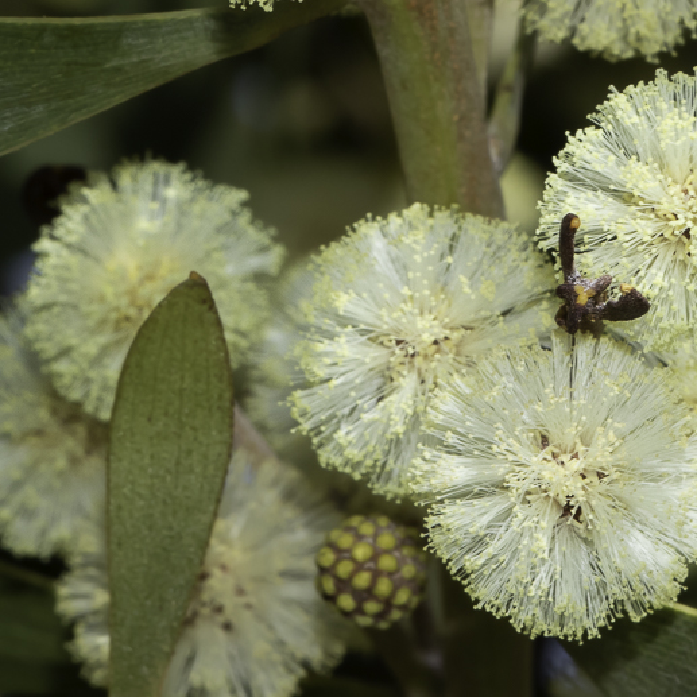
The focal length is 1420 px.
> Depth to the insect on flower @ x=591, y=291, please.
Roughly 4.7 centimeters.
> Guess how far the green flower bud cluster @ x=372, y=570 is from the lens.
That's 5.1 centimeters.
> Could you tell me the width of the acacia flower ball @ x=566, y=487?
Best guess: 1.0 centimeters.
